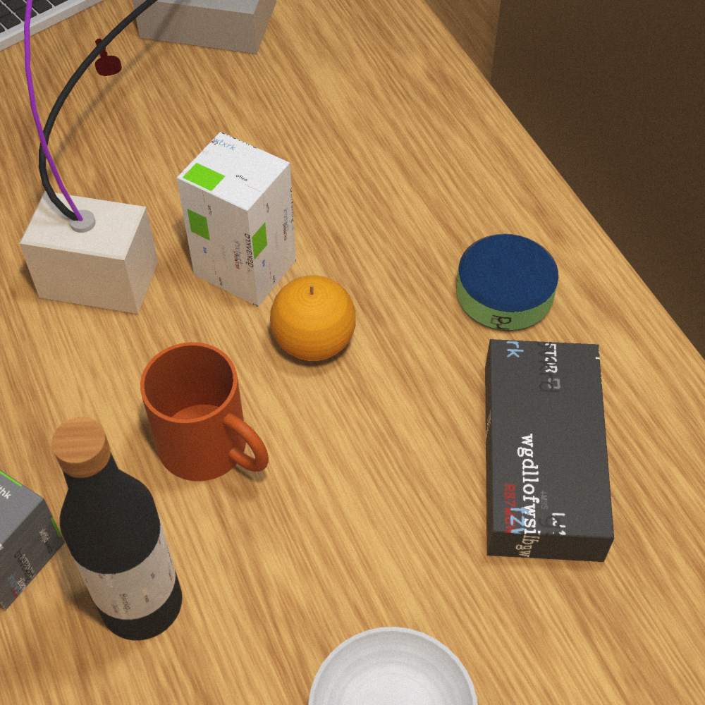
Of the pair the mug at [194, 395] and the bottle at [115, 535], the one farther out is the mug.
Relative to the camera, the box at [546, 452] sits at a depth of 84.8 centimeters.
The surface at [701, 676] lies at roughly 79.2 centimeters from the camera.
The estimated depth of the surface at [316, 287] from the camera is 90.8 centimeters.
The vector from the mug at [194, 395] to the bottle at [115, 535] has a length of 23.2 centimeters.
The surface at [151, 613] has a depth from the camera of 77.7 centimeters.
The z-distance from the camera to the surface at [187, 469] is 86.6 centimeters.
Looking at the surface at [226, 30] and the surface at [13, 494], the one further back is the surface at [226, 30].
